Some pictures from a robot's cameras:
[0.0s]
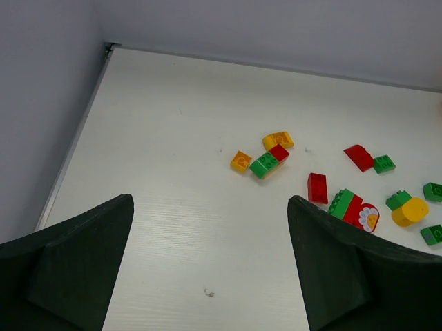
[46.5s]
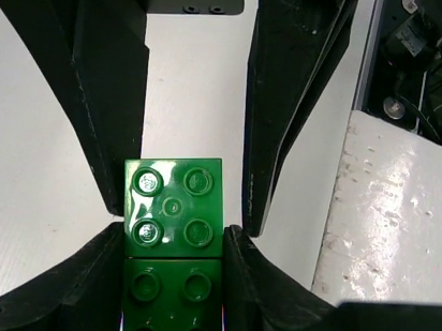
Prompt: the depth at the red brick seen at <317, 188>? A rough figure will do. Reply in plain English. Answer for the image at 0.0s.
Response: About 21 inches.

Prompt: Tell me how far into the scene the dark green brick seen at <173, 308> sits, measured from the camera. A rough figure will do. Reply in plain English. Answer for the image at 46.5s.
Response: Maybe 5 inches.

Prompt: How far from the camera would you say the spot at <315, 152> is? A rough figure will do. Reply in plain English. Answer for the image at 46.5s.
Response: 19 inches or so.

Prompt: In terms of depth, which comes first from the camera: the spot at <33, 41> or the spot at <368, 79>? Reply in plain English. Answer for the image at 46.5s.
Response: the spot at <33, 41>

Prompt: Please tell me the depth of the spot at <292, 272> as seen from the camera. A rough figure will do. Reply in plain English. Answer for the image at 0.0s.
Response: It's about 18 inches away.

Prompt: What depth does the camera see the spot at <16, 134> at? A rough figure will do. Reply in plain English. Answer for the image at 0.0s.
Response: Maybe 16 inches.

